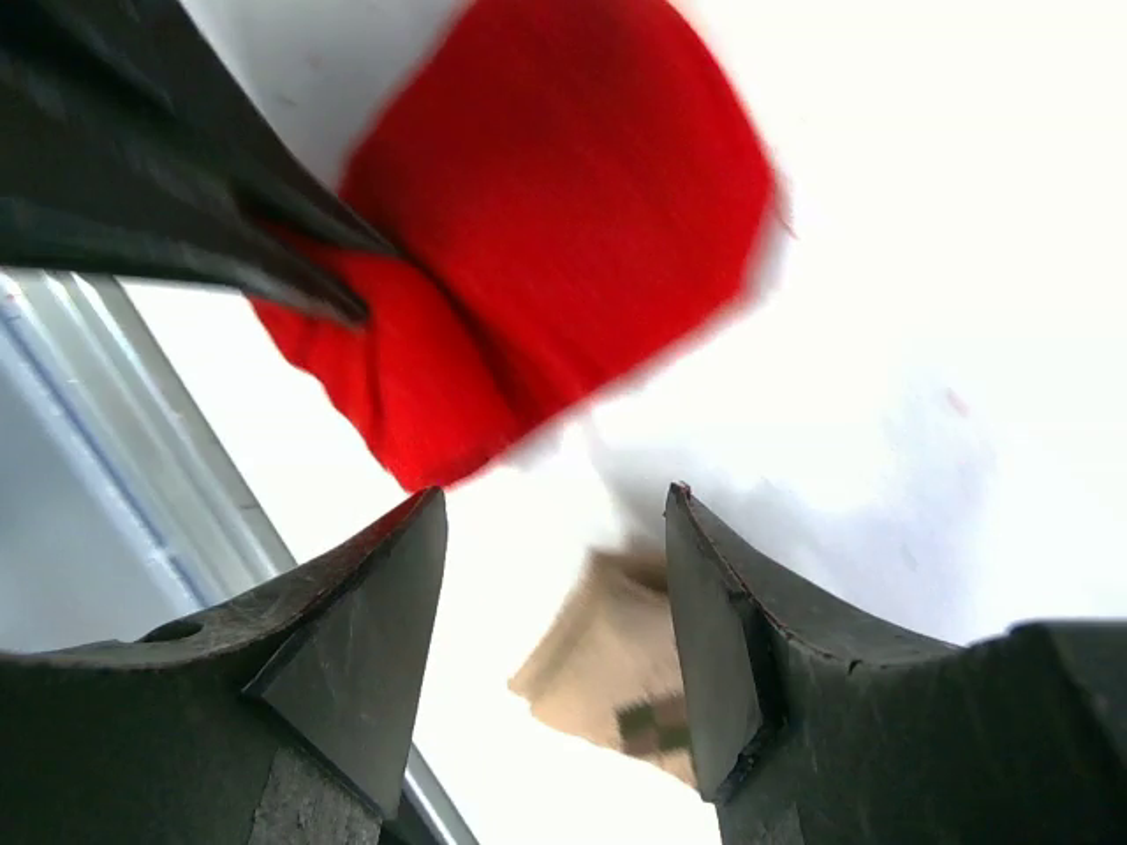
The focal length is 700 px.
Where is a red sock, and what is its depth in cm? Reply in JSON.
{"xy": [569, 171], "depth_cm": 14.2}
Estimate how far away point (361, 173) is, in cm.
16.2
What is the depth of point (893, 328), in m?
0.135
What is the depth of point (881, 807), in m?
0.050
